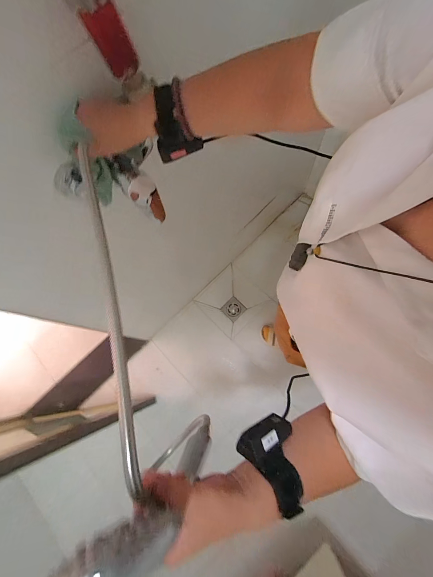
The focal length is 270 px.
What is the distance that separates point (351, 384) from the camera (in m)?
0.28

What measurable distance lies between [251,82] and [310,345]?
0.34m

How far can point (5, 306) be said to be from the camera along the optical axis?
565 mm

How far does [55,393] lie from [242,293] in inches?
44.25

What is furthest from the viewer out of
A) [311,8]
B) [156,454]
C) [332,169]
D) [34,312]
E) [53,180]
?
[156,454]

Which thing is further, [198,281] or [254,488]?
[198,281]

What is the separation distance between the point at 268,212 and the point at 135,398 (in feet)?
4.21

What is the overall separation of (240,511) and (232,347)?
124.5 centimetres

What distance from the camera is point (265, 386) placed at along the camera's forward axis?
1465 millimetres

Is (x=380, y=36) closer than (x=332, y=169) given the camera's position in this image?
Yes

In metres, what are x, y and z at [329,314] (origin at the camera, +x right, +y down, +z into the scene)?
(0.124, 0.029, 0.294)

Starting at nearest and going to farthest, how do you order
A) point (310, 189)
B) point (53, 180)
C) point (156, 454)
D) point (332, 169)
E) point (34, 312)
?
point (332, 169) → point (53, 180) → point (34, 312) → point (156, 454) → point (310, 189)

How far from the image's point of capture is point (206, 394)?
1.45 metres

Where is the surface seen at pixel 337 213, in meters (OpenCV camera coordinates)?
(0.127, -0.079, 0.281)

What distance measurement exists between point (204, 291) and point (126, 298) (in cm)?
42.7

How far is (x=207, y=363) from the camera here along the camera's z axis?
150.4 cm

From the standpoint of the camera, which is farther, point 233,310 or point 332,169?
point 233,310

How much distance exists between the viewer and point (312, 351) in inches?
13.33

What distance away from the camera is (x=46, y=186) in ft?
1.41

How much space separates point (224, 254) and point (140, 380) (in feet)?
2.74

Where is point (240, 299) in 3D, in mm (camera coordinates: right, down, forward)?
(140, 66, 1552)

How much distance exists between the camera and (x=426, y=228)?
0.21 m

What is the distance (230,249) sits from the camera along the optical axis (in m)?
1.59
